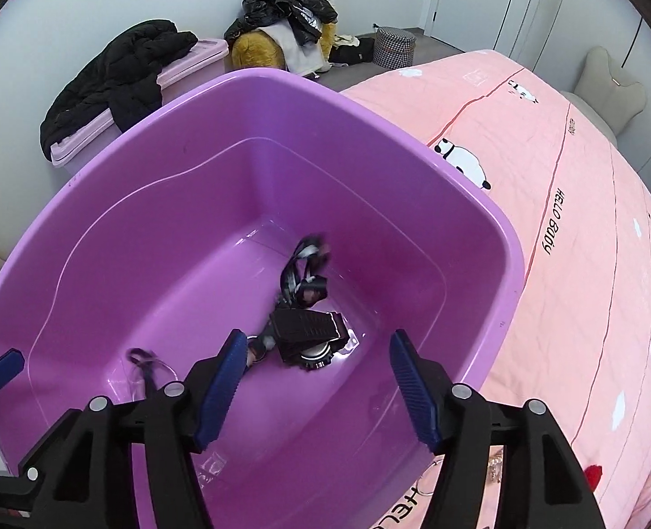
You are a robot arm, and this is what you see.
Question: camera distance: the spot at pixel (88, 313) less than the spot at pixel (509, 353)?
Answer: Yes

Question: how far between the spot at pixel (253, 247) and the spot at pixel (326, 207)
Answer: About 11.4 cm

Question: Can you tell if the spot at pixel (253, 247) is closer to the camera than the spot at pixel (326, 207)?
Answer: No

Question: I'm trying to tell which is farther from the camera, the spot at pixel (265, 386) or the spot at pixel (451, 275).
Answer: The spot at pixel (265, 386)

Question: The spot at pixel (100, 303) from the spot at pixel (265, 386), distance?
Answer: About 18.5 cm

Question: I need the actual distance from the spot at pixel (451, 275) to the spot at pixel (88, 313), not the on-screen one.
Answer: About 31.1 cm

Question: Can you tell if the spot at pixel (100, 303) is more than 40 cm away from the camera?
Answer: No

